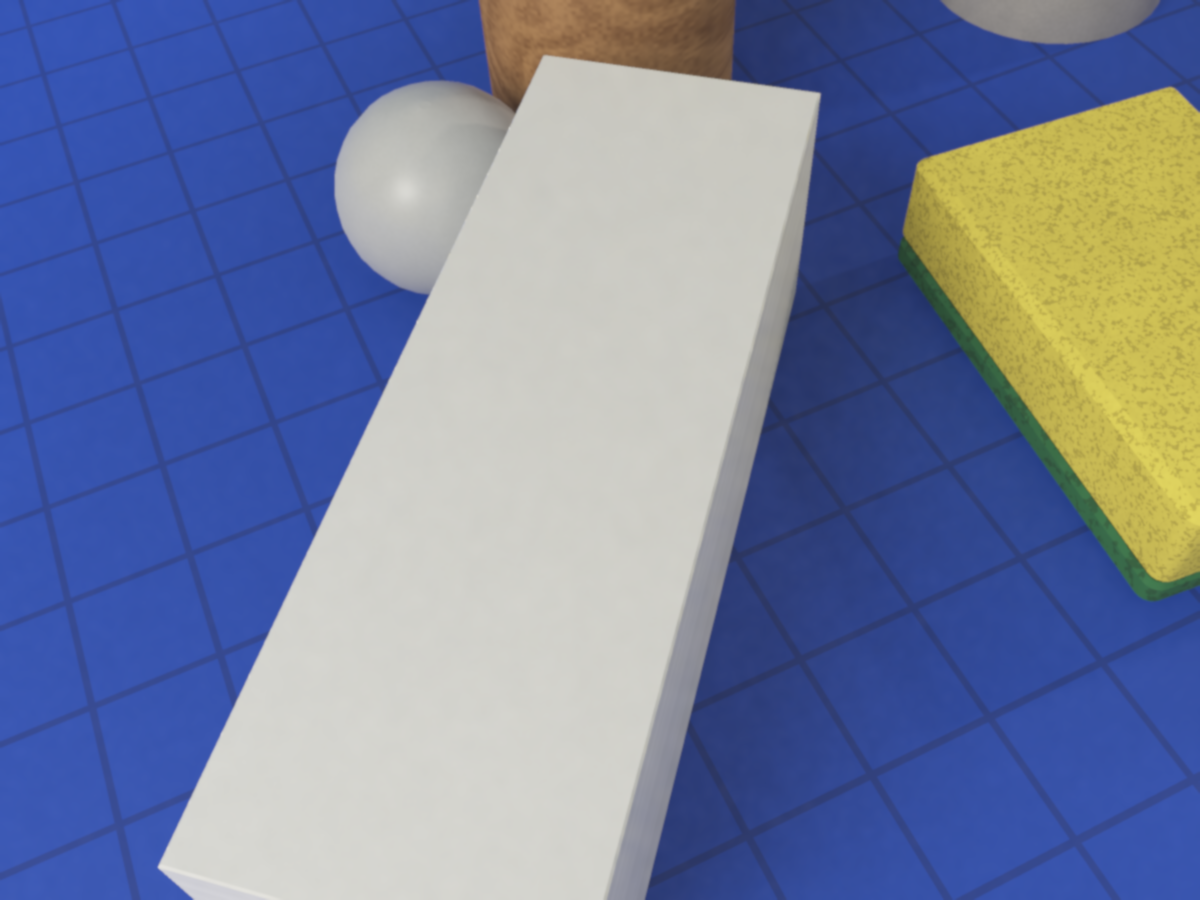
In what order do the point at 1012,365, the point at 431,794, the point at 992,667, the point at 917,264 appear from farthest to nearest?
the point at 917,264 → the point at 1012,365 → the point at 992,667 → the point at 431,794

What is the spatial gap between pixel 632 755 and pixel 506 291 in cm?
7.8

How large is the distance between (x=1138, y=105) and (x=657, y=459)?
0.470 feet

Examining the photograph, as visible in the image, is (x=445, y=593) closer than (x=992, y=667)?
Yes

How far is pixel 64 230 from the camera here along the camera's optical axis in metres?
0.278

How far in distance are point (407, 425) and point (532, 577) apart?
3.2 cm

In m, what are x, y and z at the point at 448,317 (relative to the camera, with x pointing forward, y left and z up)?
(0.188, 0.023, 0.020)

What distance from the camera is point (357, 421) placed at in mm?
242

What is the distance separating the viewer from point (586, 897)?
0.447 feet

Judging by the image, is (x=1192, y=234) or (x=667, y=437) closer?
(x=667, y=437)

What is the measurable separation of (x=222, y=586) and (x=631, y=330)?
93 millimetres

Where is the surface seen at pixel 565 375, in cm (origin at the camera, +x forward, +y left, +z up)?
(18.0, 0.5, 1.1)

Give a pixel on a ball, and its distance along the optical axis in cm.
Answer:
(416, 176), 22.7 cm

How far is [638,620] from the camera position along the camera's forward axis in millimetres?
156

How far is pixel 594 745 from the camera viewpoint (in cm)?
14.7

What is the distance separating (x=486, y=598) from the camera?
0.521ft

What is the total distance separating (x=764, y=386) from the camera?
0.727ft

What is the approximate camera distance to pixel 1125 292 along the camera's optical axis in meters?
0.216
